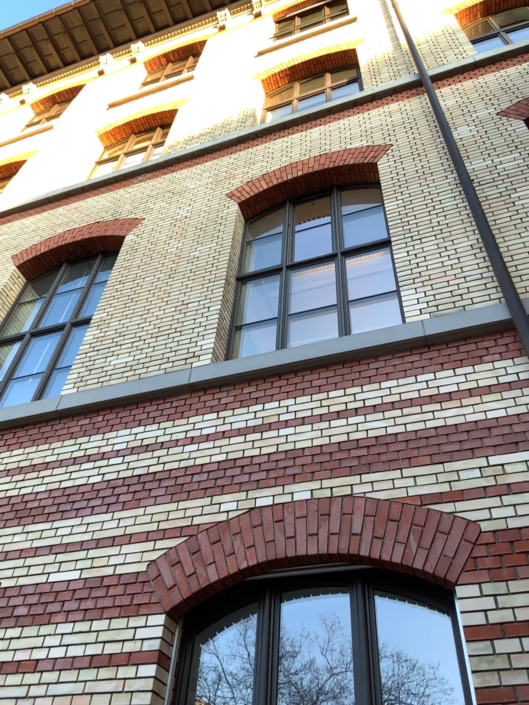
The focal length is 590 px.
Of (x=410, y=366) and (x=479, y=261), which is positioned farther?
(x=479, y=261)

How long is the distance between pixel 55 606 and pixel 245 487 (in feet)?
4.75

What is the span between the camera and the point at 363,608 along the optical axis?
3354 mm

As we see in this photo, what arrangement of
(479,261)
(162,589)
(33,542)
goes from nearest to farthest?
(162,589), (33,542), (479,261)

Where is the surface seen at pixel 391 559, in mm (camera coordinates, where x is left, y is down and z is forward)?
(-726, 1212, 3328)

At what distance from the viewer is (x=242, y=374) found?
484cm

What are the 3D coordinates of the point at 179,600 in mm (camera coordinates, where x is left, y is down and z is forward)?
(525, 1588, 3652)

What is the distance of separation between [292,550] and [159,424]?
1.70 metres

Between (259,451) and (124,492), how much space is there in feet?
3.50

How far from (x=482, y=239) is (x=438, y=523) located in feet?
8.28

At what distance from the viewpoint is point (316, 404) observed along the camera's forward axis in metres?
4.36

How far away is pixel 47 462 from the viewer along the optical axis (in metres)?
4.86

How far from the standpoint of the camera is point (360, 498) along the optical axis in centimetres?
366

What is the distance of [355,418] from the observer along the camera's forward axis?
4.15 metres

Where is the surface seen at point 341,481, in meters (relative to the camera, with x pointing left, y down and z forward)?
(-0.51, 0.88, 3.80)

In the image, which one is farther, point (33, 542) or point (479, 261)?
point (479, 261)

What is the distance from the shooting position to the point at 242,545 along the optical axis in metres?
3.71

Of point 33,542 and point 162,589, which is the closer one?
point 162,589

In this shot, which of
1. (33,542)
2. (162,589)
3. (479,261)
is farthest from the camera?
(479,261)

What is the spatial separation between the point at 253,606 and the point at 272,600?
0.77 feet

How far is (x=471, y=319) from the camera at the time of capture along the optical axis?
4.31 meters

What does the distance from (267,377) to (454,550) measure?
79.8 inches

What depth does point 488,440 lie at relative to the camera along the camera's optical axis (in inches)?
143
